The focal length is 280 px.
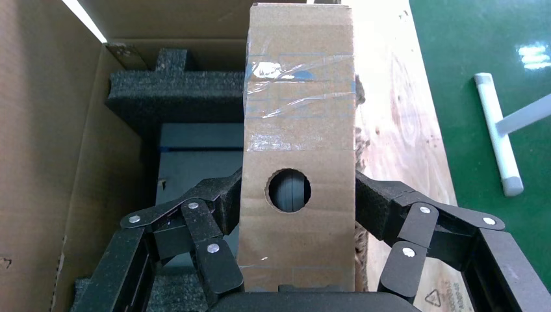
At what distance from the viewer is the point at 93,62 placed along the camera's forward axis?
0.366 meters

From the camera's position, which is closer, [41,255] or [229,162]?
[41,255]

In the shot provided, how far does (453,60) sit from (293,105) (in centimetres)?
142.6

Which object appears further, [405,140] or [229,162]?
[405,140]

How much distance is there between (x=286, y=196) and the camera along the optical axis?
131mm

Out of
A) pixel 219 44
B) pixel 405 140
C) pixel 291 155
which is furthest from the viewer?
pixel 405 140

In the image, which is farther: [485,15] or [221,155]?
[485,15]

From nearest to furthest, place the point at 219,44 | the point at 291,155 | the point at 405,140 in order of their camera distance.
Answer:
the point at 291,155, the point at 219,44, the point at 405,140

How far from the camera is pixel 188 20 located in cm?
36.6

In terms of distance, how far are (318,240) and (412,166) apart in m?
0.997

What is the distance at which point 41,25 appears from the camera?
288mm

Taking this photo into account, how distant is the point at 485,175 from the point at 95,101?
1320mm

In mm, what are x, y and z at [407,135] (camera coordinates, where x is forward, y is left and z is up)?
(1026, -471, 86)

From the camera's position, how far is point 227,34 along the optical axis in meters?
0.389

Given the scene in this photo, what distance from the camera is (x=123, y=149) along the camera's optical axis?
43.9 centimetres

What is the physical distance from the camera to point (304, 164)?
0.417 ft

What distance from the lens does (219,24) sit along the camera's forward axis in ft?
1.223

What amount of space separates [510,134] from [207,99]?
50.27 inches

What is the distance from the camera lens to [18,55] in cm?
26.2

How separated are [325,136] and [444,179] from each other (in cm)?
105.5

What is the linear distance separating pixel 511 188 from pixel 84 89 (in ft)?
4.413

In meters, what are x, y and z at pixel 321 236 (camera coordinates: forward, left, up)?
(0.123, -0.019, -0.034)

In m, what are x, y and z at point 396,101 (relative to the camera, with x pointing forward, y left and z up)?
(1.051, -0.444, 0.214)
